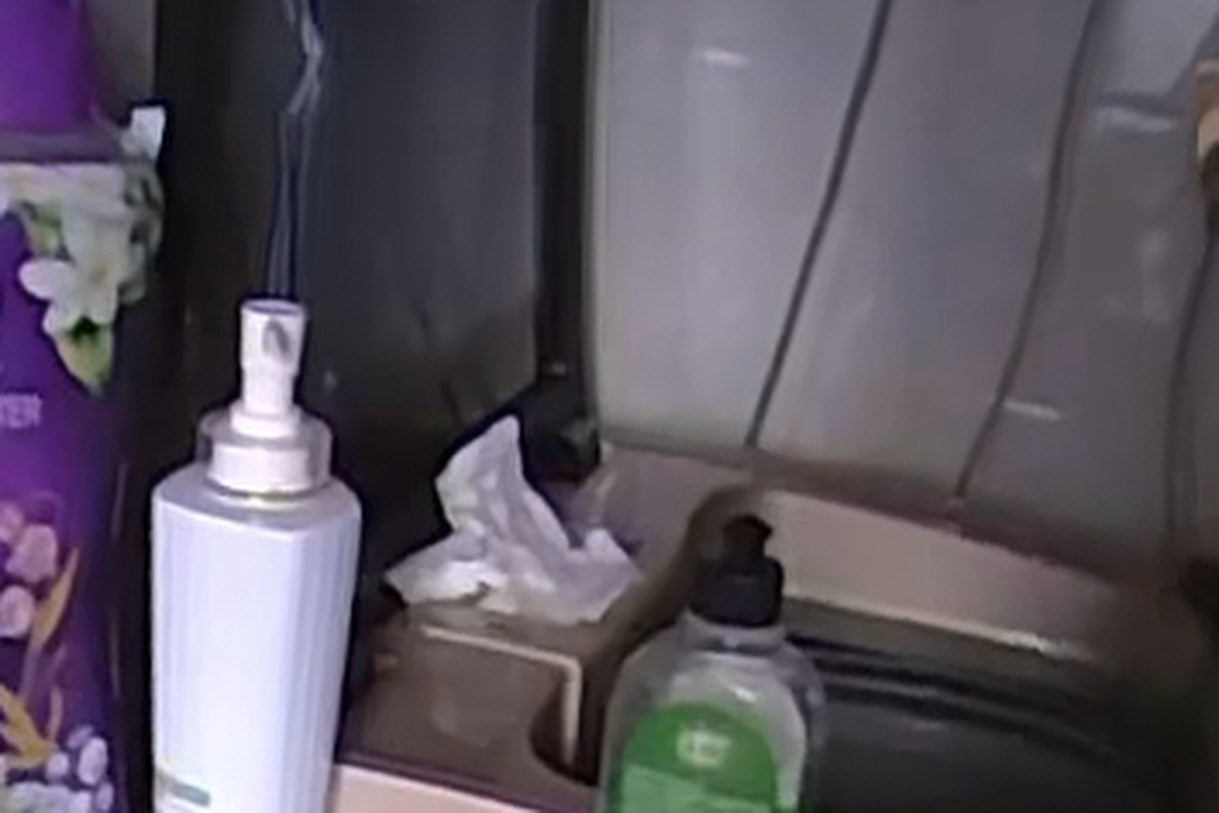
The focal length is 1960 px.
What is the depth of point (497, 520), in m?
0.93
